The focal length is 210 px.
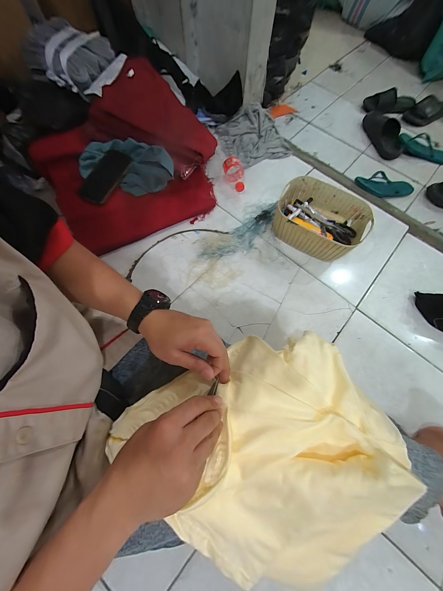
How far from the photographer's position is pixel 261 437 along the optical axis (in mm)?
276

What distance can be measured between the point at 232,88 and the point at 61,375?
1.010m

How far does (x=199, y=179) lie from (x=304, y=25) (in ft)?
2.996

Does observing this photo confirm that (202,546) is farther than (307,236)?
No

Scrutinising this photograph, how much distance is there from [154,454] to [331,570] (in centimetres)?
33.5

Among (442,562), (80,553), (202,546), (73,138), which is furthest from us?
(73,138)

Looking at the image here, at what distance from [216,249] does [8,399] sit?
529mm

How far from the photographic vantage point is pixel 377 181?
0.850 m

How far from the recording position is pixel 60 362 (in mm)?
247

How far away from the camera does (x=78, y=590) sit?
0.604 feet

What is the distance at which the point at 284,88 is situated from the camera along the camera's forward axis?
109.4 cm

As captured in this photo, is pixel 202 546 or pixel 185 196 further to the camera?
pixel 185 196

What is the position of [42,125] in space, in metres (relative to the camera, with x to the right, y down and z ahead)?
(-0.542, -0.513, 0.637)

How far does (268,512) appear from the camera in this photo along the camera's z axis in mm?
265

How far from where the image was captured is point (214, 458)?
27.2cm

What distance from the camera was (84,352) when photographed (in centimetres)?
28.1

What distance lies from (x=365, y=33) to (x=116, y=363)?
7.217 ft

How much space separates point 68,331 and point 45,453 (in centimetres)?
12.8

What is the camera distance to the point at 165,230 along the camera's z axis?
2.196ft

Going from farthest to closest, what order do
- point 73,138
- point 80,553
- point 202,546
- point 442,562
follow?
point 73,138, point 442,562, point 202,546, point 80,553

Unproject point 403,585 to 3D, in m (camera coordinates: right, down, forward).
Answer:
(0.350, 0.557, 0.405)

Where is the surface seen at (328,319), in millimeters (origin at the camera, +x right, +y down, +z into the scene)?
(302, 69, 592)

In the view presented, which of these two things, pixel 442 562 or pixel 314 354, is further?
pixel 442 562
